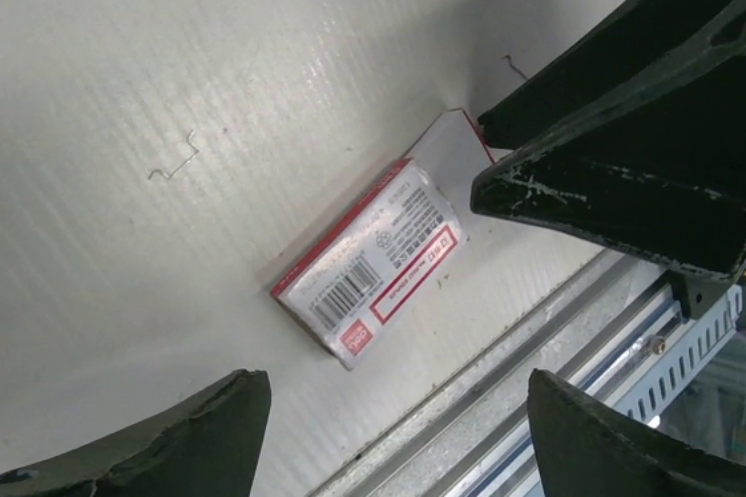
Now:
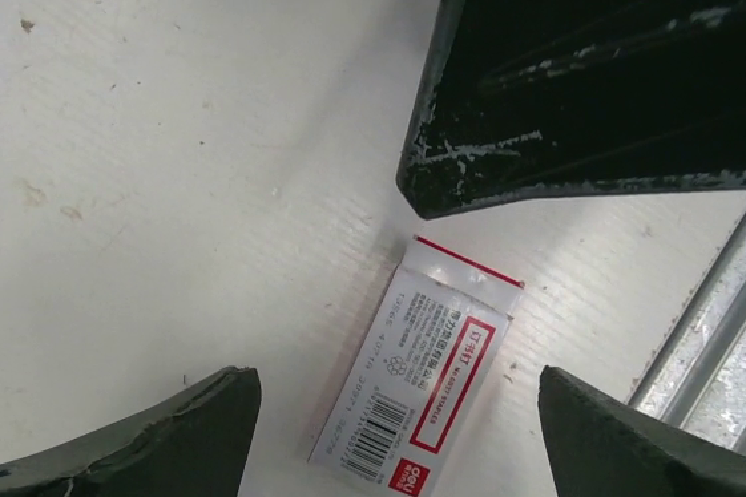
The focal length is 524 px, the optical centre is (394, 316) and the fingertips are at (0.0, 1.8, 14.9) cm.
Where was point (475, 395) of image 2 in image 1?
[425, 289]
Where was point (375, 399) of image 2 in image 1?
[358, 260]
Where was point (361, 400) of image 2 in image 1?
[346, 257]
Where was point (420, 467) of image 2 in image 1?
[368, 331]
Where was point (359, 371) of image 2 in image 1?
[353, 231]
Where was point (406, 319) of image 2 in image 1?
[404, 205]
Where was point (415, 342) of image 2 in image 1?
[405, 226]
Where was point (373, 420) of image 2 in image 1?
[349, 278]
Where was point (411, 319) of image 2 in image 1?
[408, 207]
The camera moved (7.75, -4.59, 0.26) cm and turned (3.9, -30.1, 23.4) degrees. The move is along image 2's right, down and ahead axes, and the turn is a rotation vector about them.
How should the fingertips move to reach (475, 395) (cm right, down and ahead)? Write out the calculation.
Same point in image 1: (425, 289)
Lens distortion: small
Corrected for the turn = (425, 289) rotated by (-3.9, 30.1, -23.4) degrees = (721, 247)
Shift in x = 721 - 475 = 246 px
Pixels from centre = 721 - 394 = 327 px
Depth = (focal length · move right - pixels from centre · move ahead) / shift = (524 · 7.75 - 327 · 0.26) / 246 = (4061 - 85.02) / 246 = 3975.98 / 246 = 16.2 cm
Right of the camera = (x - centre x) · depth / focal length = (475 - 394) · 16.2 / 524 = 2.5 cm
Down from the camera = (y - centre y) · depth / focal length = (395 - 316) · 16.2 / 524 = 2.4 cm
Offset = (right, down, depth) - fingertips = (2.5, 2.4, 16.2) - (0.0, 1.8, 14.9) = (2.5, 0.6, 1.3) cm
Between the fingers? maybe
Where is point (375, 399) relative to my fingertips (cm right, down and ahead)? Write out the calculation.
Same point in image 1: (358, 260)
Lens distortion: small
Corrected for the turn = (358, 260) rotated by (-3.9, 30.1, -23.4) degrees = (627, 252)
Shift in x = 627 - 375 = 252 px
Pixels from centre = 627 - 394 = 233 px
Depth = (focal length · move right - pixels from centre · move ahead) / shift = (524 · 7.75 - 233 · 0.26) / 252 = (4061 - 60.58) / 252 = 4000.42 / 252 = 15.9 cm
Right of the camera = (x - centre x) · depth / focal length = (375 - 394) · 15.9 / 524 = -0.6 cm
Down from the camera = (y - centre y) · depth / focal length = (399 - 316) · 15.9 / 524 = 2.5 cm
Offset = (right, down, depth) - fingertips = (-0.6, 2.5, 15.9) - (0.0, 1.8, 14.9) = (-0.6, 0.7, 1.0) cm
Between the fingers? maybe
